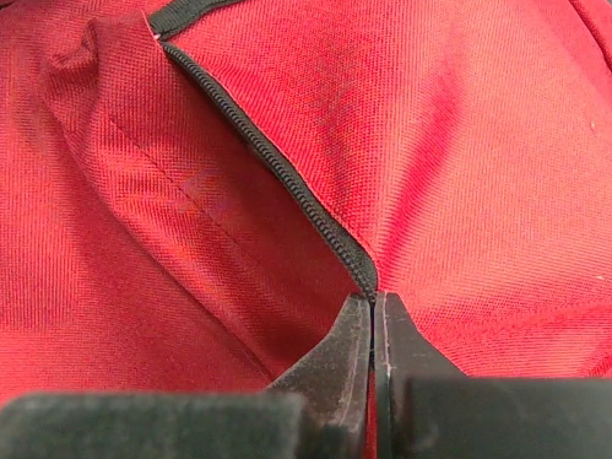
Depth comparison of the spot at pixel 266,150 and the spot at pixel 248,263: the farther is the spot at pixel 248,263.
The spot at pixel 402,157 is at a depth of 160 mm.
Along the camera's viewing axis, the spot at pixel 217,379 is 210 mm out.
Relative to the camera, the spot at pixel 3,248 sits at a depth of 219 mm.
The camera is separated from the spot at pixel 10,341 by 224 mm.
